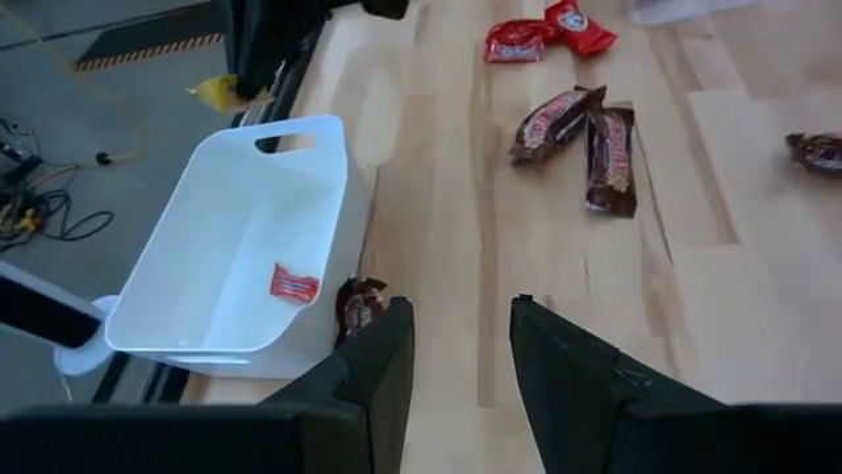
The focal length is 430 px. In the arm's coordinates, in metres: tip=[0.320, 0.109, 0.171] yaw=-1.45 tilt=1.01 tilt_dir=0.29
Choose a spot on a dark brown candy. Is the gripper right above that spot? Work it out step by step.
Dark brown candy: at (554, 124)
Spot straight below the gripper: (522, 448)
Error right in the picture ≈ 0.060 m
Error up in the picture ≈ 0.234 m
Picture right, in the arm's axes = (cos(yaw), sin(yaw)) = (cos(-1.45), sin(-1.45)) = (0.121, -0.993)
Picture up, in the arm's axes = (-sin(yaw), cos(yaw)) = (0.993, 0.121)
Move = error right * picture right + error up * picture up = 0.060 * (0.121, -0.993) + 0.234 * (0.993, 0.121) = (0.240, -0.031) m
New position = tip + move = (0.320, 0.109) + (0.240, -0.031) = (0.560, 0.078) m
Distance to move = sqrt(0.240^2 + (-0.031)^2) = 0.242 m
Lined up (within 0.02 m)? 0.242 >= 0.02, so no
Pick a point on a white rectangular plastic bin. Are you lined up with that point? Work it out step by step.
White rectangular plastic bin: at (265, 210)
Spot straight below the gripper: (522, 448)
Error right in the picture ≈ -0.213 m
Error up in the picture ≈ 0.215 m
Picture right, in the arm's axes = (cos(yaw), sin(yaw)) = (cos(-1.45), sin(-1.45)) = (0.121, -0.993)
Picture up, in the arm's axes = (-sin(yaw), cos(yaw)) = (0.993, 0.121)
Move = error right * picture right + error up * picture up = -0.213 * (0.121, -0.993) + 0.215 * (0.993, 0.121) = (0.188, 0.238) m
New position = tip + move = (0.320, 0.109) + (0.188, 0.238) = (0.508, 0.347) m
Distance to move = sqrt(0.188^2 + 0.238^2) = 0.303 m
Lined up (within 0.02 m)? 0.303 >= 0.02, so no
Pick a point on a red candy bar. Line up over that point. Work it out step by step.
Red candy bar: at (294, 287)
Spot straight below the gripper: (522, 448)
Error right in the picture ≈ -0.160 m
Error up in the picture ≈ 0.120 m
Picture right, in the arm's axes = (cos(yaw), sin(yaw)) = (cos(-1.45), sin(-1.45)) = (0.121, -0.993)
Picture up, in the arm's axes = (-sin(yaw), cos(yaw)) = (0.993, 0.121)
Move = error right * picture right + error up * picture up = -0.160 * (0.121, -0.993) + 0.120 * (0.993, 0.121) = (0.100, 0.173) m
New position = tip + move = (0.320, 0.109) + (0.100, 0.173) = (0.420, 0.282) m
Distance to move = sqrt(0.100^2 + 0.173^2) = 0.200 m
Lined up before the move (within 0.02 m)? 0.200 >= 0.02, so no
